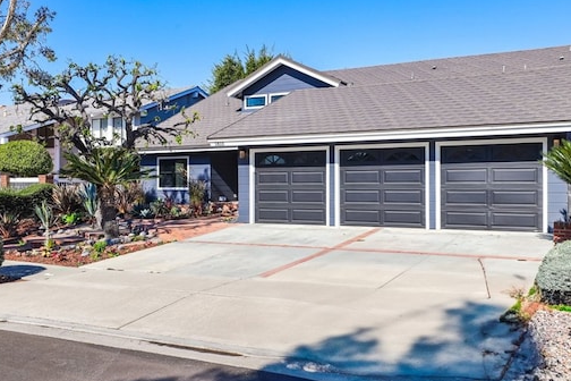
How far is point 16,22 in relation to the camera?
721 inches

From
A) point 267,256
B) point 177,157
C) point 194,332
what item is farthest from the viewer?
point 177,157

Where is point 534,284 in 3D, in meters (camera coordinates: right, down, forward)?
(3.57, 1.34, 7.49)

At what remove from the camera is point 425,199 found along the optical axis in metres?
14.8

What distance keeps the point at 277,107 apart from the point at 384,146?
529 cm

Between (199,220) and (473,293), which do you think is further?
(199,220)

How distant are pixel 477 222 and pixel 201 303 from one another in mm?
9124

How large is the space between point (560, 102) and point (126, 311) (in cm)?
1161

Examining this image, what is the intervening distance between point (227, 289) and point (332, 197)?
821 centimetres

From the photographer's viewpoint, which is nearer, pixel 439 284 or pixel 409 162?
pixel 439 284

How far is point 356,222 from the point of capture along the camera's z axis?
52.0 feet

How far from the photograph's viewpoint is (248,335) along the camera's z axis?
609 cm

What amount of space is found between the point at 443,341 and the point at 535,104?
10054mm

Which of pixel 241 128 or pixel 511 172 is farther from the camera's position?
pixel 241 128

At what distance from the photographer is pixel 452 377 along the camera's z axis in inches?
188

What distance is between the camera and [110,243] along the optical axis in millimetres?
13372

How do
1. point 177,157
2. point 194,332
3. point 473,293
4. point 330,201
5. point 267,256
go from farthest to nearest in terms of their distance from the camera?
1. point 177,157
2. point 330,201
3. point 267,256
4. point 473,293
5. point 194,332

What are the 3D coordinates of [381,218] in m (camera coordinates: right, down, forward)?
(2.81, 0.81, 15.45)

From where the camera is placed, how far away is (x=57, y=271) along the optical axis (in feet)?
34.7

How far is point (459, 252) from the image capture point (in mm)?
11172

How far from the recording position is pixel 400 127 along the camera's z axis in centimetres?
1444

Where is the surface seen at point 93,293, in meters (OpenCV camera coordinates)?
(-3.04, 1.63, 8.50)

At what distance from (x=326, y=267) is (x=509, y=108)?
288 inches
